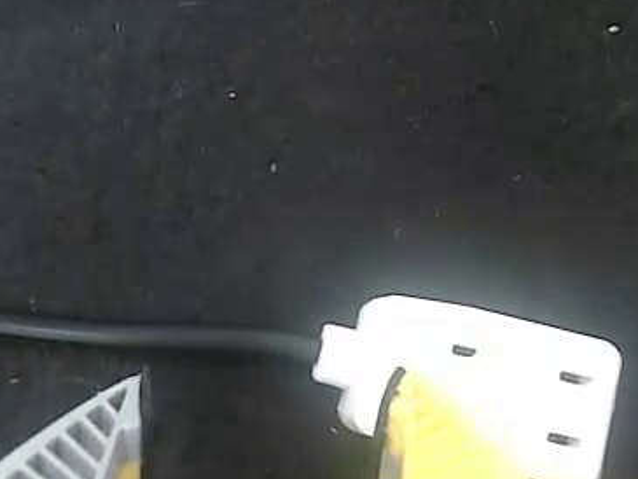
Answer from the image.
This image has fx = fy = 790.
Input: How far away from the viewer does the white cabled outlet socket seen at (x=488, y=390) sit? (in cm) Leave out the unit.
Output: 15.5
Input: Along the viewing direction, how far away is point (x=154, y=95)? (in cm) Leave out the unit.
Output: 16.7
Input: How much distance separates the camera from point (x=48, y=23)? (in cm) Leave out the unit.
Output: 16.4
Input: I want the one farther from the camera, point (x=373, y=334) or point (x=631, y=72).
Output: point (x=631, y=72)
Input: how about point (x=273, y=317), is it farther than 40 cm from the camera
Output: no
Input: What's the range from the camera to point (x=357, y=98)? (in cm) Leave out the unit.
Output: 18.1
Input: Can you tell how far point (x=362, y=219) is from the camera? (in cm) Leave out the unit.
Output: 17.6
